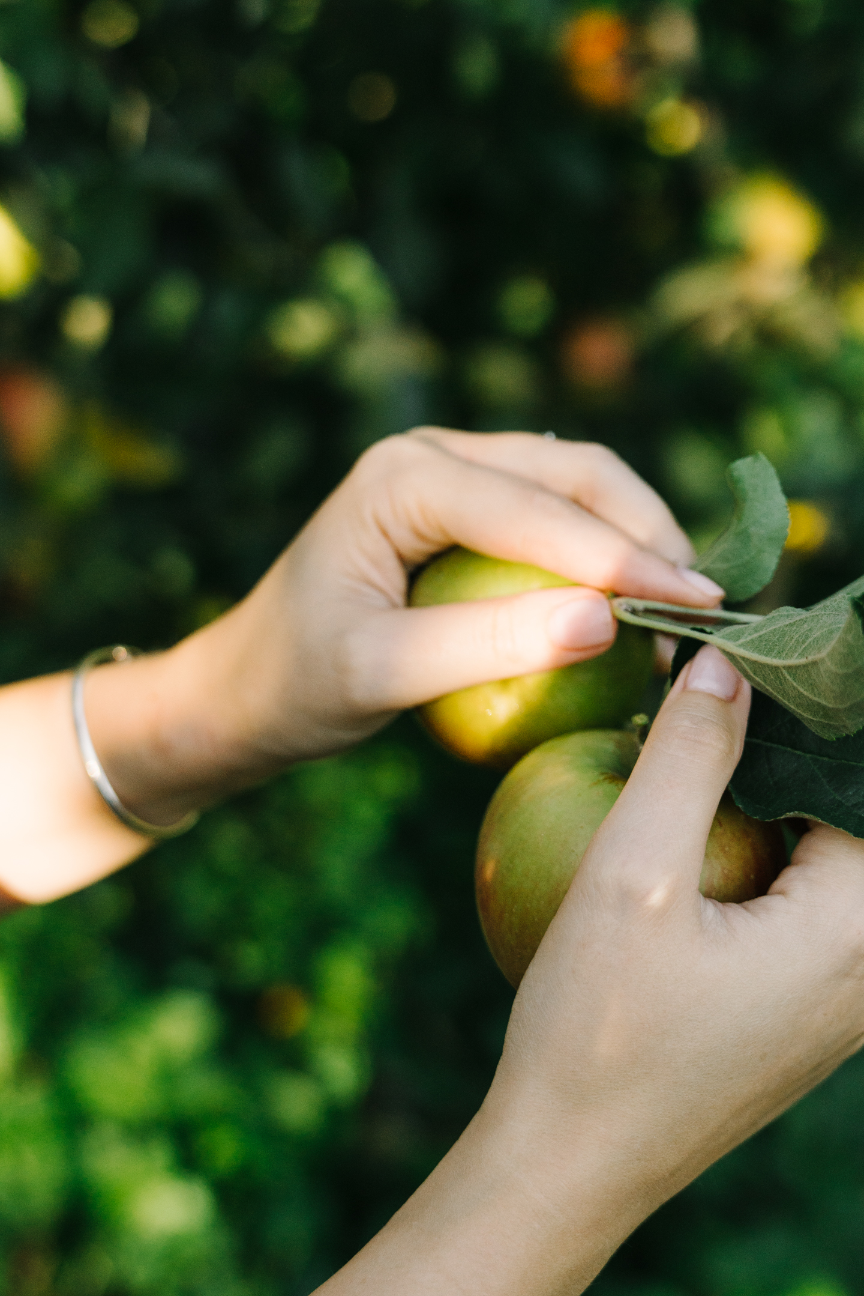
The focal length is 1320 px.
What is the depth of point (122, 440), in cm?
44.4
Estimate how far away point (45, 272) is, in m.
0.419
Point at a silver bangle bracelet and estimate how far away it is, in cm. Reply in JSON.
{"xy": [93, 758], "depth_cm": 37.2}
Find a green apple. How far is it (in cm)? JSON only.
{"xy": [564, 833], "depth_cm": 28.1}
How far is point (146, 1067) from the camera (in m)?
0.487
